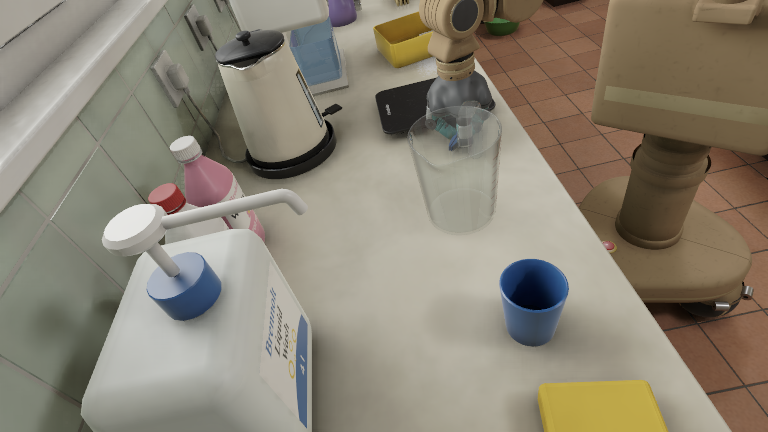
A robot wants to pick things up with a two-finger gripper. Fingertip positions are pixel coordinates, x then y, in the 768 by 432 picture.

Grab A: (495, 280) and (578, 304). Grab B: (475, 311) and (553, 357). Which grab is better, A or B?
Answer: A

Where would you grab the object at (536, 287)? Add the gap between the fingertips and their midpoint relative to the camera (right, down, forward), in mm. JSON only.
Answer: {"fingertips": [[489, 295], [577, 307]], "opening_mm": 89, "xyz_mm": [159, 92, 461]}

